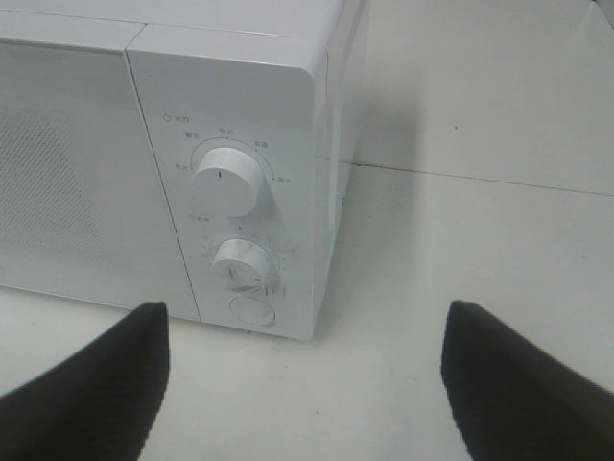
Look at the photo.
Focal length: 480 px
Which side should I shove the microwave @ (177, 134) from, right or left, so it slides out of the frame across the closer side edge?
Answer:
right
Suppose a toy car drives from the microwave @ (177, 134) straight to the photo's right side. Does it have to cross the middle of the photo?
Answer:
yes
